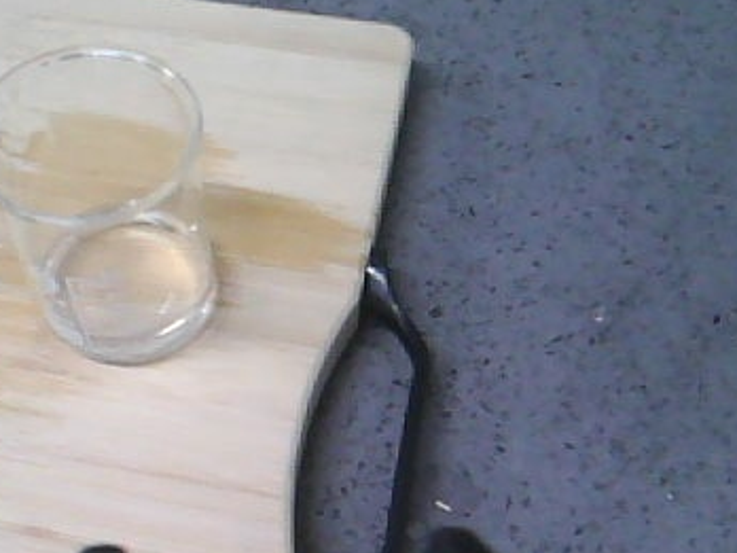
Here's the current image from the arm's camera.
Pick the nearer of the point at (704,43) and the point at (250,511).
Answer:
the point at (250,511)
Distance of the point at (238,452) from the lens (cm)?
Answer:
approx. 23.6 centimetres
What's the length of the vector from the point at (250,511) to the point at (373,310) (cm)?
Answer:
approx. 6.9 centimetres
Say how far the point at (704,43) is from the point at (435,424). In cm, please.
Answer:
approx. 16.4 centimetres
